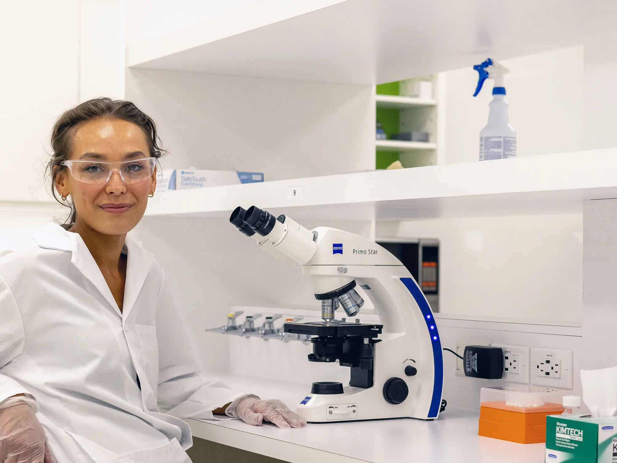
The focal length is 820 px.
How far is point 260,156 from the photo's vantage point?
8.73ft

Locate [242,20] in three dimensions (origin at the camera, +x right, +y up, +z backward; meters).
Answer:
(-0.16, 0.52, -2.01)

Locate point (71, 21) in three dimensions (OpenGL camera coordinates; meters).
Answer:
(-1.08, 0.96, -3.74)

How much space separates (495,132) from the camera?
1831 mm

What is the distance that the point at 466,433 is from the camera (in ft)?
5.38

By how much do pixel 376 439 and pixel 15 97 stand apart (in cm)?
270

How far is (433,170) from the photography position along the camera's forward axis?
159 cm

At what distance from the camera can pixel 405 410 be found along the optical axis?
1.80 m

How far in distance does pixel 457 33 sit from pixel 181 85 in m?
0.95

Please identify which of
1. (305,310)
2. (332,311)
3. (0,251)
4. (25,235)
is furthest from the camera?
(25,235)

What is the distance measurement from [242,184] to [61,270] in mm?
773

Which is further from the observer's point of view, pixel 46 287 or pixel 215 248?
pixel 215 248

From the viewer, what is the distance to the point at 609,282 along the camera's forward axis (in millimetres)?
1603

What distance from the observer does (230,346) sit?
2.62 metres

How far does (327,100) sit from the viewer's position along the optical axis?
2.72 m

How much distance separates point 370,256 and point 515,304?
262 cm

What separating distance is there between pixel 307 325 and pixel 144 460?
17.1 inches

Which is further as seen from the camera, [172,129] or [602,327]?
[172,129]

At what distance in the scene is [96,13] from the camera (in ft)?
12.4

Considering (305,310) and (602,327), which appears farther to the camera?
(305,310)

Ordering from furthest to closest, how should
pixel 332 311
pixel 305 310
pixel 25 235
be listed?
pixel 25 235 → pixel 305 310 → pixel 332 311

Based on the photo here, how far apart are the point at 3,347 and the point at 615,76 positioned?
4.14 feet

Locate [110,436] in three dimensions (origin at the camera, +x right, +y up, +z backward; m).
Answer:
(-0.37, -0.38, -1.51)
